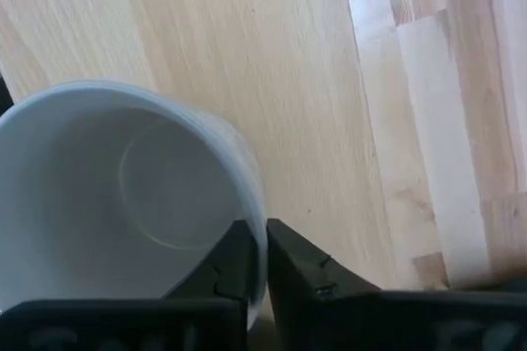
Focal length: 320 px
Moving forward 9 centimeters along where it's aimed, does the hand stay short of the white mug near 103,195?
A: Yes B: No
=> B
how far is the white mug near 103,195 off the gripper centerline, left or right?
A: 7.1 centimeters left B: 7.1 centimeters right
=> A
